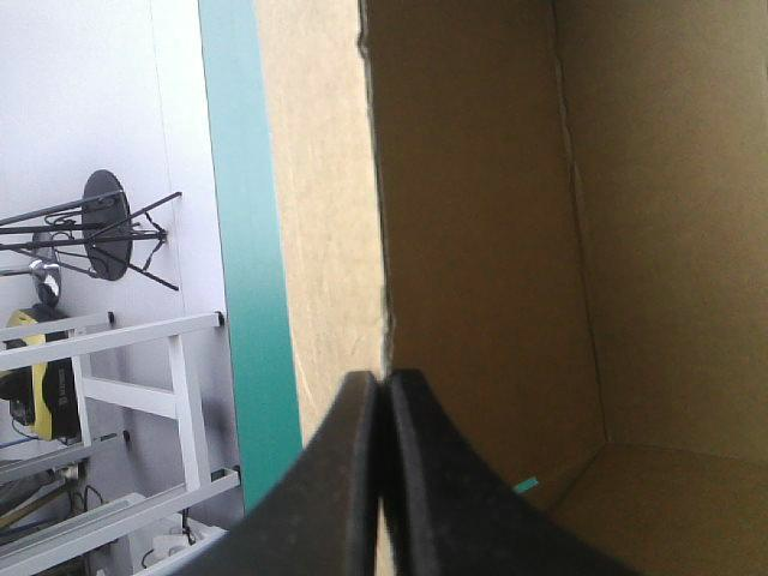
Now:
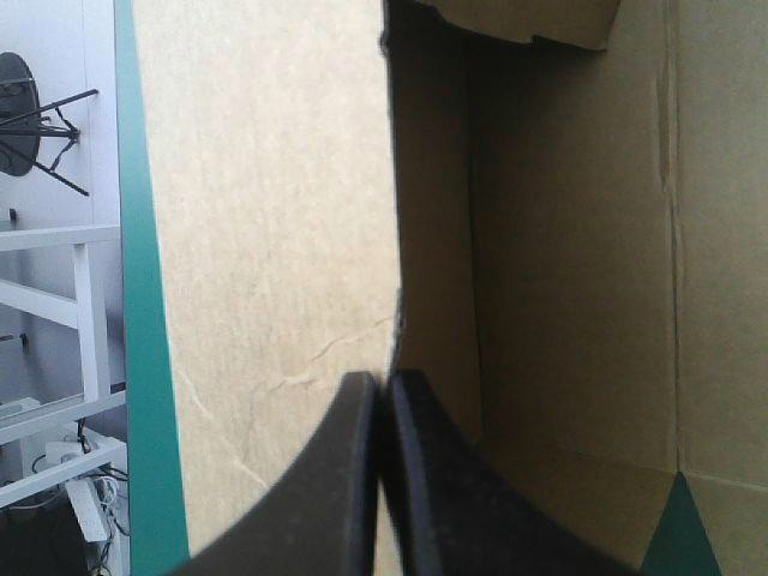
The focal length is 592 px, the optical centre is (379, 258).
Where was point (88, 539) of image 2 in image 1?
out of view
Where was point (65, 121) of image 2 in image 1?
[154, 224]
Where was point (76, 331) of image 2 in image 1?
[175, 421]
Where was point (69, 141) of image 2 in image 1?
[158, 241]
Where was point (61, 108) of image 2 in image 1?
[150, 213]
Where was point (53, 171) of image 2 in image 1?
[145, 270]
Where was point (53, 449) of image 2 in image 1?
[160, 543]
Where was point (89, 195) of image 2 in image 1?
[179, 289]
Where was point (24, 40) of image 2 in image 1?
[114, 158]
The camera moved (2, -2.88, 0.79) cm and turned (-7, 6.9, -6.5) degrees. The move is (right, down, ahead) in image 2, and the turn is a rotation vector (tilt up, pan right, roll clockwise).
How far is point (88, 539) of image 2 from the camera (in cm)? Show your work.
Same point in image 1: out of view, so can't triangulate
Depth by eye ≈ 204.8 cm
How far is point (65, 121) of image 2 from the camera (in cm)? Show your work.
Same point in image 1: (154, 224)
Lens distortion: small
With the camera's turn undone = (154, 224) rotated by (7, -6.9, 6.5) degrees = (73, 115)
Disparity in x = 73 - 65 = 8 px, too small to triangulate
Depth by eye ≈ 224.6 cm
